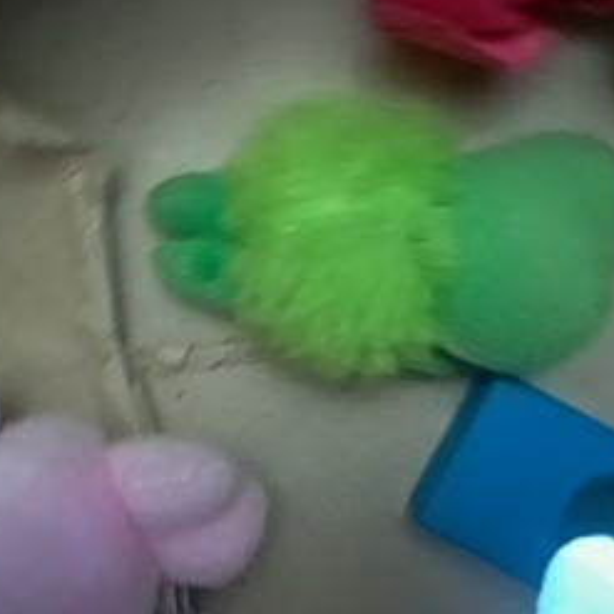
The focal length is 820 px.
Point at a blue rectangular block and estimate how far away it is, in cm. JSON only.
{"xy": [520, 451], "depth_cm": 12.4}
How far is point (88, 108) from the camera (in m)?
0.147
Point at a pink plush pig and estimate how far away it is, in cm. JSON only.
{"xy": [45, 530], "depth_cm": 11.1}
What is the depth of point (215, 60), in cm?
14.4
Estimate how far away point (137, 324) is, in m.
0.144
